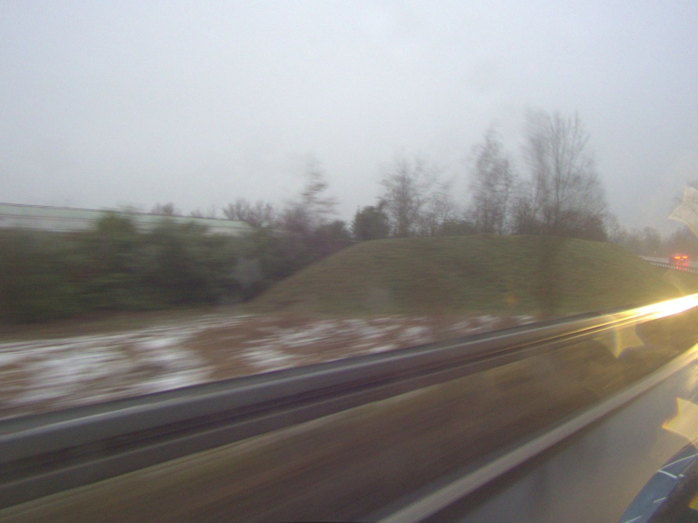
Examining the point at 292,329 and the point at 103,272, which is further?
the point at 103,272

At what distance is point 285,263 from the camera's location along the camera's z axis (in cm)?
2834

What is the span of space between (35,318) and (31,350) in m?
5.97

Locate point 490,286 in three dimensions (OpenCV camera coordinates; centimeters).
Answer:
(720, 120, 2263)

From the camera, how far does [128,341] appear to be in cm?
1320

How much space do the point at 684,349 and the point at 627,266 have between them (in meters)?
22.4

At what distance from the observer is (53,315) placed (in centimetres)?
1756

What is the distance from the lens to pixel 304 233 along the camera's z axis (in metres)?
31.1

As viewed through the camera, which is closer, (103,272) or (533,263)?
(103,272)

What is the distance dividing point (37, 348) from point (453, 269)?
1879 centimetres

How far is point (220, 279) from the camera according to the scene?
23886 mm

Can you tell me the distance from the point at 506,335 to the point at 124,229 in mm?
19268

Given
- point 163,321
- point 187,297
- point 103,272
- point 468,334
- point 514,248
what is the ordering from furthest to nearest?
point 514,248 → point 187,297 → point 103,272 → point 163,321 → point 468,334

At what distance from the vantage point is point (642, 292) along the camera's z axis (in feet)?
80.1

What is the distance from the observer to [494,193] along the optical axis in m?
37.7

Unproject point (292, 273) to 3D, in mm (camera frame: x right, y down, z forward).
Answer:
(-3758, 761, 28508)

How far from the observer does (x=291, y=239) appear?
101 feet

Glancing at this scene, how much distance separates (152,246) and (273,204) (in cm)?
1270

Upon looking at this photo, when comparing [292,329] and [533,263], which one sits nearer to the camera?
[292,329]

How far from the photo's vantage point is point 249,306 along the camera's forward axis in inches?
874

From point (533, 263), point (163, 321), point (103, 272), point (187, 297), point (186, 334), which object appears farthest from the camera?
point (533, 263)

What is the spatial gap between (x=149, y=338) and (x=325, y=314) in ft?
26.2

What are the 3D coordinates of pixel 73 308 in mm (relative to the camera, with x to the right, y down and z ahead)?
(-12292, 2022, 18677)
